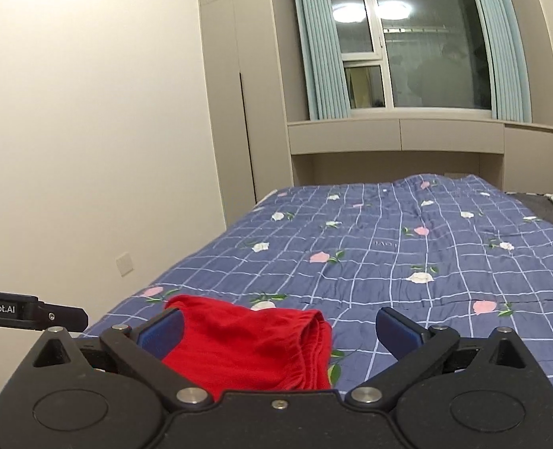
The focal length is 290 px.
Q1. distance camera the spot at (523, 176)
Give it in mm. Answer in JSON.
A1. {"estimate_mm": 1337}

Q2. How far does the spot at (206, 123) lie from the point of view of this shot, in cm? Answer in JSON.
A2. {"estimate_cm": 191.1}

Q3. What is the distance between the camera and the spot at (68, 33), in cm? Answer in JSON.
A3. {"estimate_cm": 86.8}

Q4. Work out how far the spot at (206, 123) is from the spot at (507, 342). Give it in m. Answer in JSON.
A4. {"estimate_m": 2.055}

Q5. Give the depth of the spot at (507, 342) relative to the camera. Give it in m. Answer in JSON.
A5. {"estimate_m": 0.067}

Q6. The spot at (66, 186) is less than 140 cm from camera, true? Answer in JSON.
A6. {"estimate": true}

